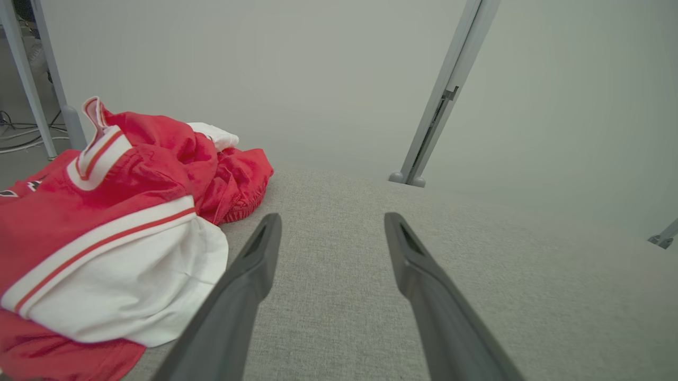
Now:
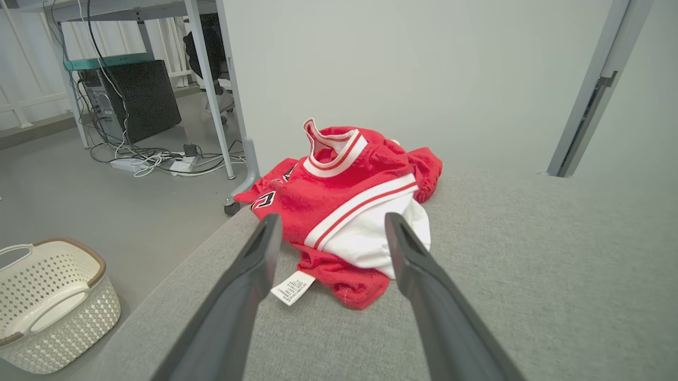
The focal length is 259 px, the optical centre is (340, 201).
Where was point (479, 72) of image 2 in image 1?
[344, 68]
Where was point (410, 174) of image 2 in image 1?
[185, 198]
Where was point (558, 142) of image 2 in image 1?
[410, 145]
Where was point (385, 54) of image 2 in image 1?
[246, 29]
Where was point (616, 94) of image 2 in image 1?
[456, 108]
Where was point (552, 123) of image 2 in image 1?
[406, 128]
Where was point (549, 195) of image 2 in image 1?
[380, 207]
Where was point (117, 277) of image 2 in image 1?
out of view
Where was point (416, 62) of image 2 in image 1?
[281, 44]
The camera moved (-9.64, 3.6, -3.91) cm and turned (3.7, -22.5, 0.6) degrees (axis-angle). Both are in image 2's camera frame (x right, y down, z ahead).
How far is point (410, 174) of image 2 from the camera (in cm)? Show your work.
Match in image 1: (185, 198)
Lens distortion: small
Without the rotation = (185, 198) rotated by (-3.7, 22.5, -0.6) degrees = (302, 215)
Disparity in x = 302 - 410 = -108 px
Pixels from centre = 302 - 340 = -38 px
Depth = (focal length * move right - pixels from centre * move ahead) / disparity = (259 * (-9.64) - (-38) * (-3.91)) / (-108) = (-2496.76 - 148.58) / (-108) = -2645.34 / (-108) = 24.5 cm
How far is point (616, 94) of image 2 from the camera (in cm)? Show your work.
Match in image 1: (456, 108)
Lens distortion: too large to triangulate
Depth by eye ~ 57.2 cm
